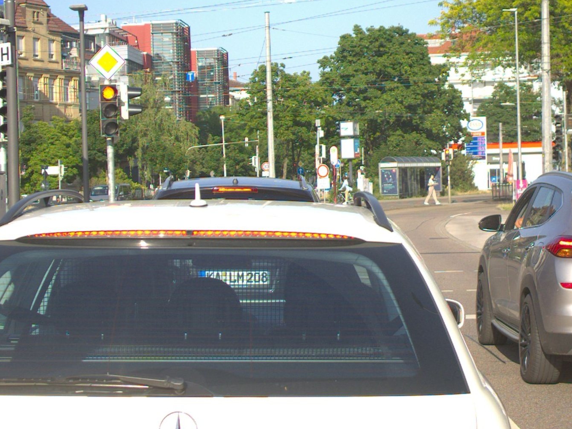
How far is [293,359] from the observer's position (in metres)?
3.48

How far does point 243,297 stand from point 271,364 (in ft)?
0.95

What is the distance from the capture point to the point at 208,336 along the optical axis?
3617 mm

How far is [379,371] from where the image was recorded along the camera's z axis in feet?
12.6

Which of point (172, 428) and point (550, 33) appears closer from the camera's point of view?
point (172, 428)

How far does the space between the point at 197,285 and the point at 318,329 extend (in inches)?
13.7

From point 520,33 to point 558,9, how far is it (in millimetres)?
2379

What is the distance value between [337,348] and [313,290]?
23 centimetres

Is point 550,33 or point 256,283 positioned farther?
point 550,33

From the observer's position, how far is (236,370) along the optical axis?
3.46m

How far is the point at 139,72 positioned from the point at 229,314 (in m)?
19.4

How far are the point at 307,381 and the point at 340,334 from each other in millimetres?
155

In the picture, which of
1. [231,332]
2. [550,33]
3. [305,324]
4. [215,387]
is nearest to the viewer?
[215,387]

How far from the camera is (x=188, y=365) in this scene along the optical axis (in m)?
3.42

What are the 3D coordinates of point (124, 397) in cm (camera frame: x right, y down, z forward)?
(-37, 41, 333)

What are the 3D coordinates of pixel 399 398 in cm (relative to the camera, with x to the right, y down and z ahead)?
(26, 41, 332)

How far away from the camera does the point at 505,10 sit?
224 ft

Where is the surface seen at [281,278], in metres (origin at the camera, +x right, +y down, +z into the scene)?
(-0.01, 0.16, 3.58)

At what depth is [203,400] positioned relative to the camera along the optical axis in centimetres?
334

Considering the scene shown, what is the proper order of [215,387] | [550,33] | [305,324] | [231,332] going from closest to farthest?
[215,387] < [305,324] < [231,332] < [550,33]

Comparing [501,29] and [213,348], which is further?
[501,29]

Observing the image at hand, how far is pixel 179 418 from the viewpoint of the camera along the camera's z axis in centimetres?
331

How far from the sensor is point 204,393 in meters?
3.30
